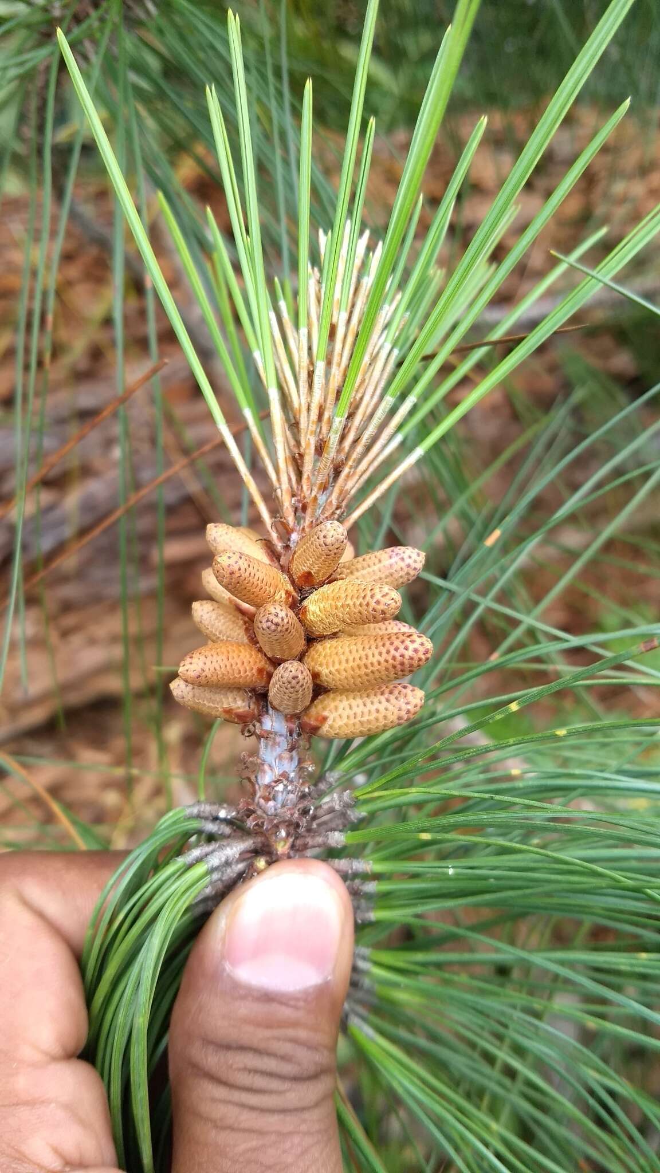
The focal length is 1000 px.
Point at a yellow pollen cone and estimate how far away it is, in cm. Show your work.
Location: (366, 660)
Opposite edges: (309, 668), (432, 649)
Apparent span = √((432 - 309)² + (668 - 649)²) = 124 px
Real span ≈ 1.8 cm
Distance = focal length × real span / apparent span = 1000 × 1.8 / 124 = 14.5 cm
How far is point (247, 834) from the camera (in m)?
0.167
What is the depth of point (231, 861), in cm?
16.0
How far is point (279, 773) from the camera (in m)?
0.160
